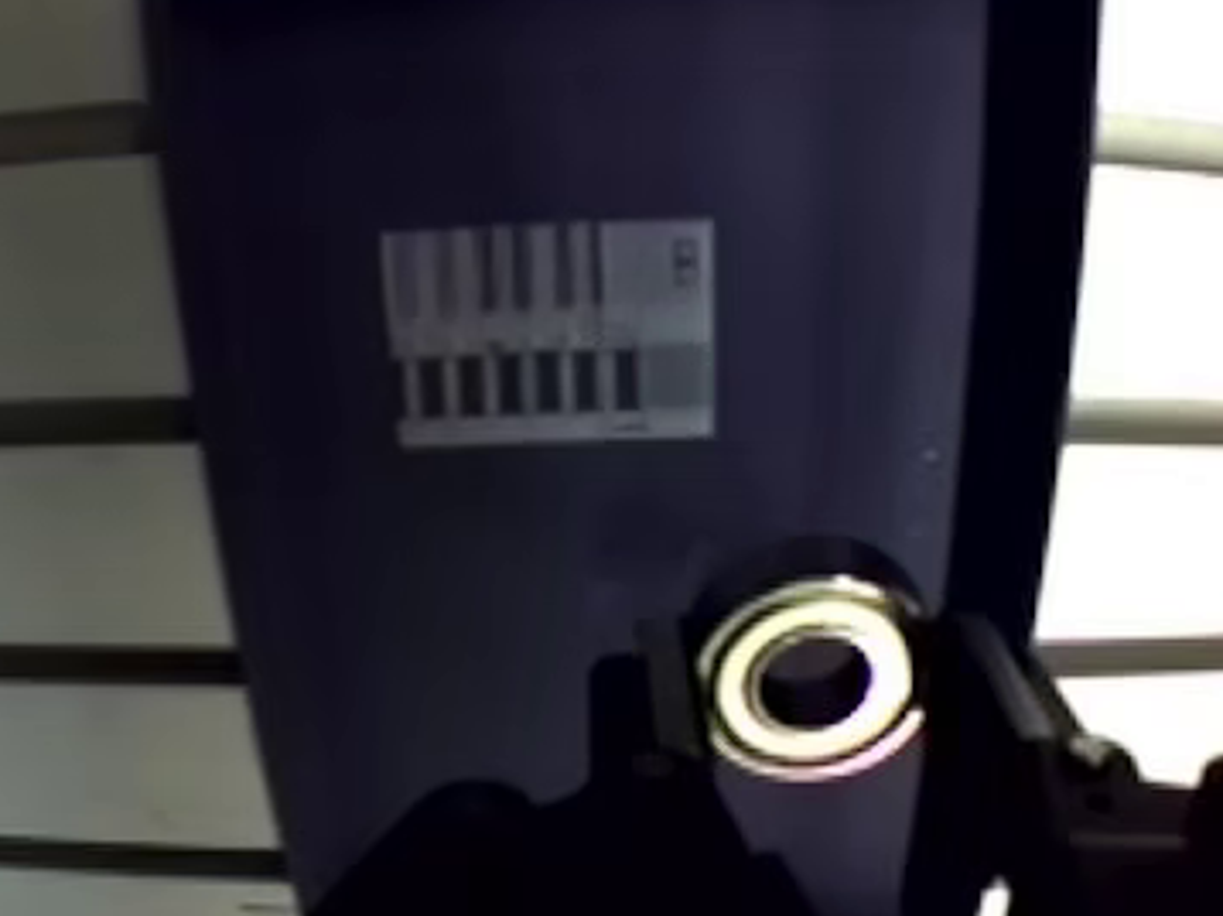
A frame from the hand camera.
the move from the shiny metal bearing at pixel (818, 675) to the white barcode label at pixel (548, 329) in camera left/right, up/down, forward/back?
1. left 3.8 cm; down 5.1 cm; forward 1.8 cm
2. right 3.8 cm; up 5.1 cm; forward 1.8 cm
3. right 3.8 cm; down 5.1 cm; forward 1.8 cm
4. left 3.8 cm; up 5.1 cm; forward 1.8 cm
4
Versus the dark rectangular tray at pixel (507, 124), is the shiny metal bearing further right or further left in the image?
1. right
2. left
1
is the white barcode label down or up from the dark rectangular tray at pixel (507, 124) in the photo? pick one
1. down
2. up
1
